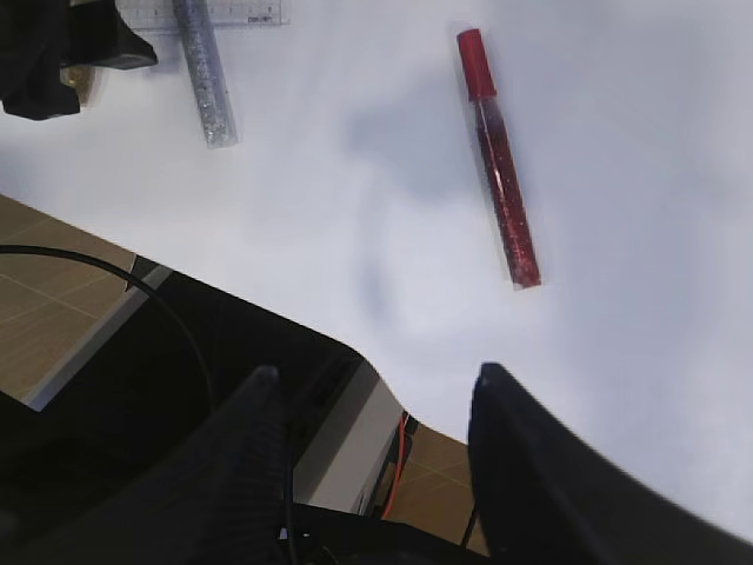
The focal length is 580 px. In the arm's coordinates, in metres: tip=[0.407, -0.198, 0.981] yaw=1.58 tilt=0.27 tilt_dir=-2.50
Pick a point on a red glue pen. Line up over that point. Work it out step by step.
Red glue pen: pixel (500, 165)
Going straight down, the gripper lands at: (424, 232)
Gap right in the image ≈ 0.037 m
Gap up in the image ≈ 0.036 m
Image right, in the arm's axes = (cos(yaw), sin(yaw)) = (cos(1.58), sin(1.58)) = (-0.009, 1.000)
Image up, in the arm's axes = (-sin(yaw), cos(yaw)) = (-1.000, -0.009)
Move = gap right * image right + gap up * image up = 0.037 * (-0.009, 1.000) + 0.036 * (-1.000, -0.009) = (-0.036, 0.037) m
New position = tip + move = (0.407, -0.198) + (-0.036, 0.037) = (0.371, -0.161) m
Distance to move = sqrt((-0.036)^2 + 0.037^2) = 0.052 m
Already lined up (within 0.02 m)? 0.052 >= 0.02, so no
